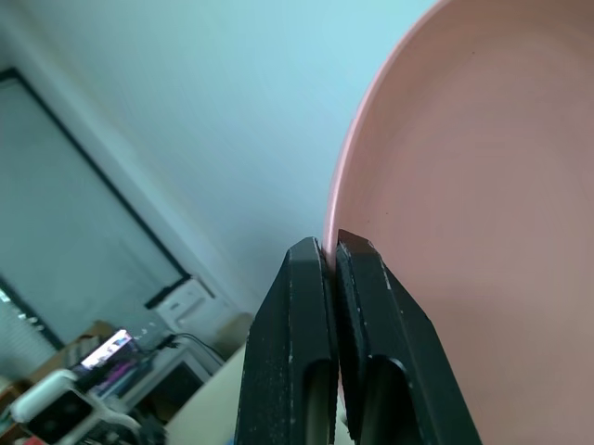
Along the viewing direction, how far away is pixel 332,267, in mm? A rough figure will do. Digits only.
82
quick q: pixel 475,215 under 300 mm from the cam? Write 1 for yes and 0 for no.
1
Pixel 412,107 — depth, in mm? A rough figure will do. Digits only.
116
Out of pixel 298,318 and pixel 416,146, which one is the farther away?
pixel 416,146
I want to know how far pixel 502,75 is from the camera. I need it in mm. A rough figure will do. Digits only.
129
